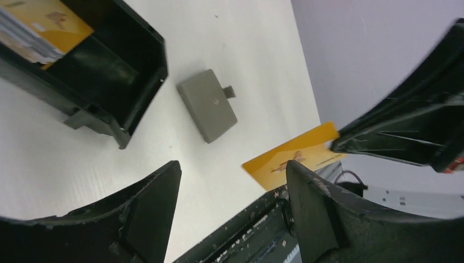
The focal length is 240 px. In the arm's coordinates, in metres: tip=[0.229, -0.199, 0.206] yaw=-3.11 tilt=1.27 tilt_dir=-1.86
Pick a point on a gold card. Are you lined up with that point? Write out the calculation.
Gold card: at (306, 150)
Spot straight below the gripper: (116, 176)
Error right in the picture ≈ 0.086 m
Error up in the picture ≈ 0.016 m
Picture right, in the arm's axes = (cos(yaw), sin(yaw)) = (cos(-3.11), sin(-3.11)) = (-1.000, -0.032)
Picture up, in the arm's axes = (-sin(yaw), cos(yaw)) = (0.032, -1.000)
Move = error right · picture right + error up · picture up = 0.086 · (-1.000, -0.032) + 0.016 · (0.032, -1.000) = (-0.085, -0.019) m
New position = tip + move = (0.229, -0.199) + (-0.085, -0.019) = (0.144, -0.218) m
Distance to move = √((-0.085)² + (-0.019)²) = 0.087 m
Lined up (within 0.02 m)? 0.087 ≥ 0.02, so no
